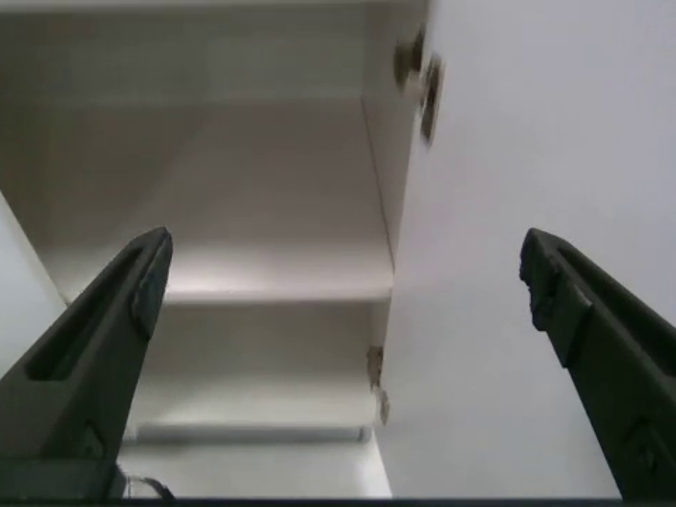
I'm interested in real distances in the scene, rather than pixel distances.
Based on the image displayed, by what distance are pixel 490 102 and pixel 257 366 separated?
23.15 inches

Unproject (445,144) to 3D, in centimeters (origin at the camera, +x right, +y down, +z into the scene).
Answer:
(7.2, -7.4, 31.5)

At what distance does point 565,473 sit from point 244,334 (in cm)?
60.9

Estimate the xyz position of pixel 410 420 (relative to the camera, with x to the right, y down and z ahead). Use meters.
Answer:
(0.075, 0.177, 0.486)

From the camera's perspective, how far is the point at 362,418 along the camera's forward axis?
0.682 m

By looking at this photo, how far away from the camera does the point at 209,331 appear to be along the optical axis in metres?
0.771

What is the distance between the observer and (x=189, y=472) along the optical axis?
74.4cm

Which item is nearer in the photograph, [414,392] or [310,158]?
[414,392]

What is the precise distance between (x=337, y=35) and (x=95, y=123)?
0.441m

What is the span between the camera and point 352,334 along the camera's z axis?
0.768 m

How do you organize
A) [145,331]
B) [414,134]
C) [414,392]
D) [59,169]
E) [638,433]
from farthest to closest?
[59,169]
[414,392]
[414,134]
[145,331]
[638,433]

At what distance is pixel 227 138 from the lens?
73.4cm

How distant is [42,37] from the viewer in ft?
2.418

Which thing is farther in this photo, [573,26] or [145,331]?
[573,26]

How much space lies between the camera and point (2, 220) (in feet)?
1.316

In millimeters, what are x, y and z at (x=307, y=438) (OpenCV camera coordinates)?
(-54, 317, 779)

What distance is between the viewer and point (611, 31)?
16.3 cm

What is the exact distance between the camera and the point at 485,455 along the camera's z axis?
1.012 feet

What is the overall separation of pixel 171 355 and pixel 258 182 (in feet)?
1.082

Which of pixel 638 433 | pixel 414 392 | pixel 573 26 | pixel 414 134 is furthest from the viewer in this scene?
pixel 414 392

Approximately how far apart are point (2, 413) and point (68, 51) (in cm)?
88.5

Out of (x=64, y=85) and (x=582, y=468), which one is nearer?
(x=582, y=468)

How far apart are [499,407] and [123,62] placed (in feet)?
2.642
